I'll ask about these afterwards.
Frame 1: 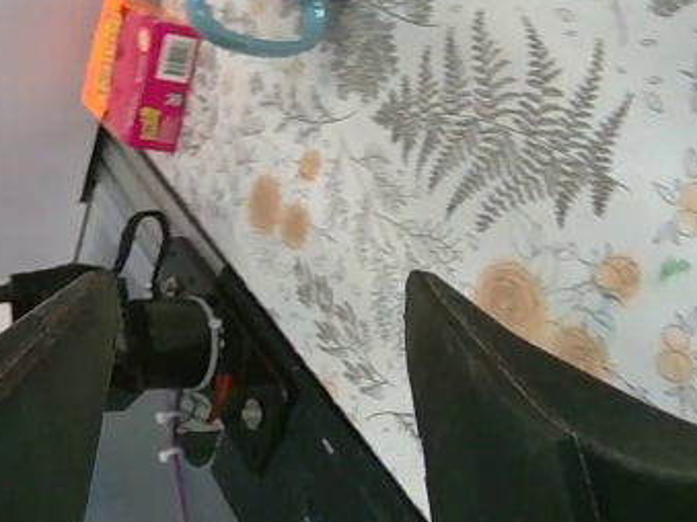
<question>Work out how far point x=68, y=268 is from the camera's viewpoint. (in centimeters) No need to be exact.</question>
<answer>50</answer>
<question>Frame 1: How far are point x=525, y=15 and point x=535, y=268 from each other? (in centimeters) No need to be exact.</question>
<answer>11</answer>
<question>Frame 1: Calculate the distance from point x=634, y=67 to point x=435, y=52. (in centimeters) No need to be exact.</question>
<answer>12</answer>
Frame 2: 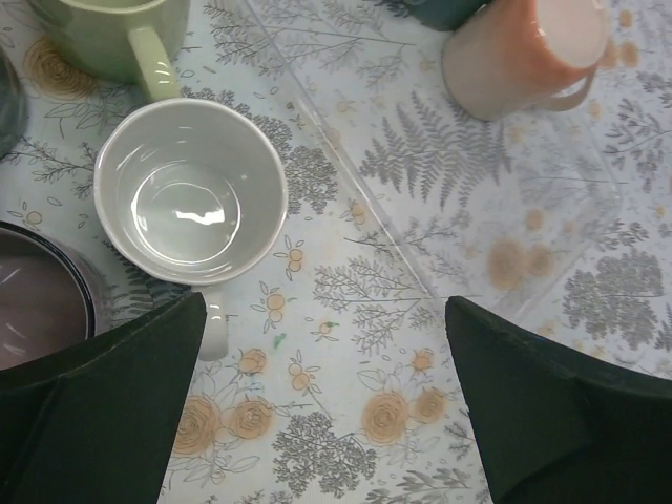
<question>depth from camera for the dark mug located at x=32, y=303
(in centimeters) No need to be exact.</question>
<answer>24</answer>
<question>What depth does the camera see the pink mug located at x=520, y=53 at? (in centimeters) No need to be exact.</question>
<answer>28</answer>
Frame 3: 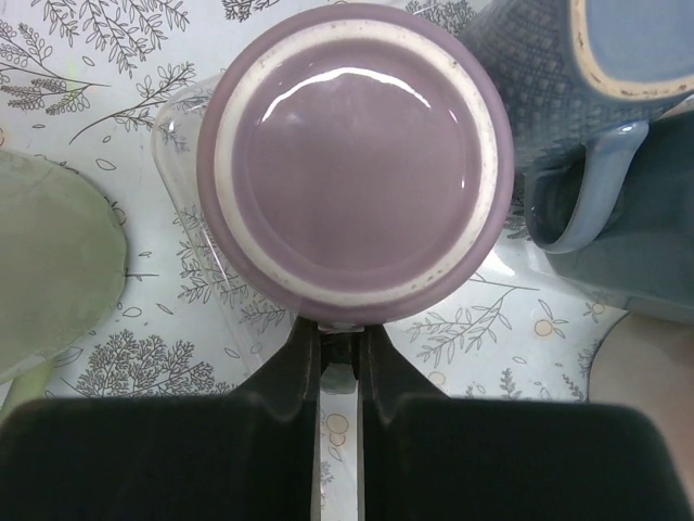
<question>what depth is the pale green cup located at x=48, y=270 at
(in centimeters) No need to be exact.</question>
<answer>13</answer>
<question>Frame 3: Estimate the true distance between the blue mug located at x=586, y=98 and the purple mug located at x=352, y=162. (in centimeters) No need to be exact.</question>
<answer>6</answer>
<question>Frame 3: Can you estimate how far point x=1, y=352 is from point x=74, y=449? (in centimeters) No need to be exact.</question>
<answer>12</answer>
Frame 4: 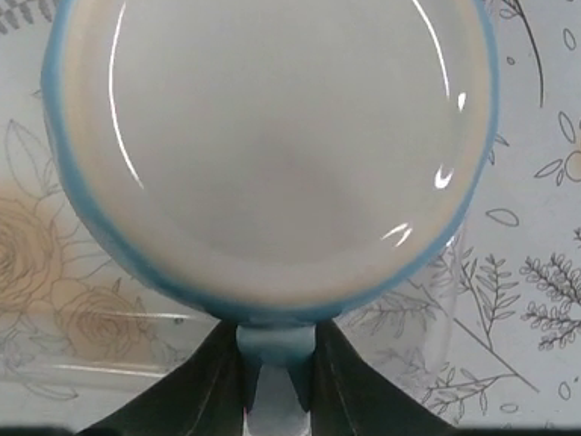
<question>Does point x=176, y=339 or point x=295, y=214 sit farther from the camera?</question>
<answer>point x=176, y=339</answer>
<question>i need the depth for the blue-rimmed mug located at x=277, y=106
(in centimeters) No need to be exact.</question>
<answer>11</answer>
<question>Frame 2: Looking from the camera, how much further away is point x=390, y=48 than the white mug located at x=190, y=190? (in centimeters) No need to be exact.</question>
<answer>6</answer>
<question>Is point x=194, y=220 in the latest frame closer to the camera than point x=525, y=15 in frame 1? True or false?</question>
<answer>True</answer>
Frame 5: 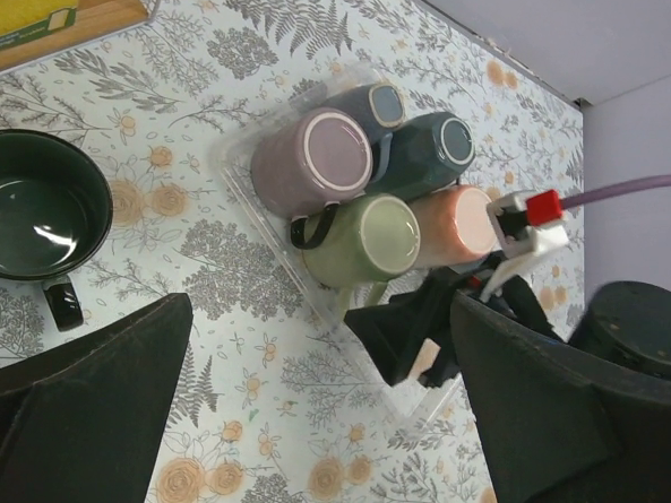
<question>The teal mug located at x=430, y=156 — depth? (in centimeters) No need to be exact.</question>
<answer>43</answer>
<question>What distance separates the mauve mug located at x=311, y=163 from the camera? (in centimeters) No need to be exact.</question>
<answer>37</answer>
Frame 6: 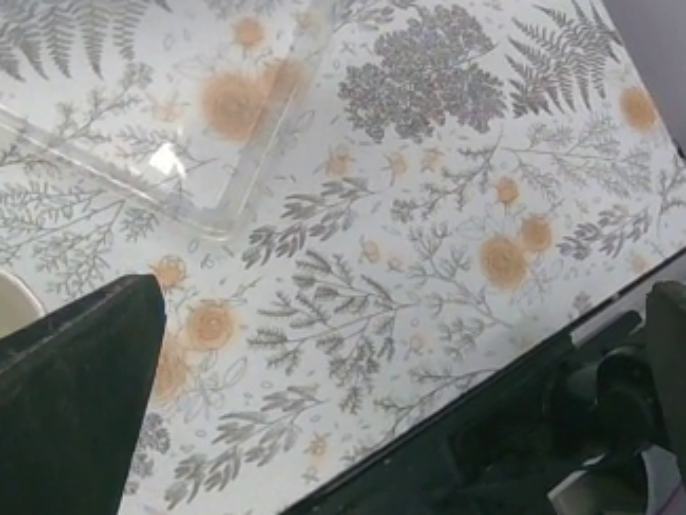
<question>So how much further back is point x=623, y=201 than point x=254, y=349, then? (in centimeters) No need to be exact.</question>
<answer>16</answer>
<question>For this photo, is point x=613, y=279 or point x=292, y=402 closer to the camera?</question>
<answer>point x=292, y=402</answer>
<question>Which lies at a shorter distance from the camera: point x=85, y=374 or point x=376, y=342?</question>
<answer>point x=85, y=374</answer>
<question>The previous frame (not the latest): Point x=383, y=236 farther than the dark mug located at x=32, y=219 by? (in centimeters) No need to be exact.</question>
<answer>8</answer>
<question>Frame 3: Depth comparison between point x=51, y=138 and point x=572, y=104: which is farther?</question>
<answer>point x=51, y=138</answer>
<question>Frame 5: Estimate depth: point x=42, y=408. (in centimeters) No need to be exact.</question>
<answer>7</answer>
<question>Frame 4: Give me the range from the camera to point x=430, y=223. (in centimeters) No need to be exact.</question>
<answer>11</answer>
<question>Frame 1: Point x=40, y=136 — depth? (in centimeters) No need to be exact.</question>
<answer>74</answer>
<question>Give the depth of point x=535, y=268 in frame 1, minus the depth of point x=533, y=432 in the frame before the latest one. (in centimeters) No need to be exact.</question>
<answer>26</answer>
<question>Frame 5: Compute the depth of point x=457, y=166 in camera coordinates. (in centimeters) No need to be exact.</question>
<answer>43</answer>
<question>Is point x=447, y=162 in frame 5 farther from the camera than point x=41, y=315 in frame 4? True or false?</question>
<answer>True</answer>
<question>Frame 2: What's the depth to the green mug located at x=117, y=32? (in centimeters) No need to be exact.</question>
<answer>19</answer>
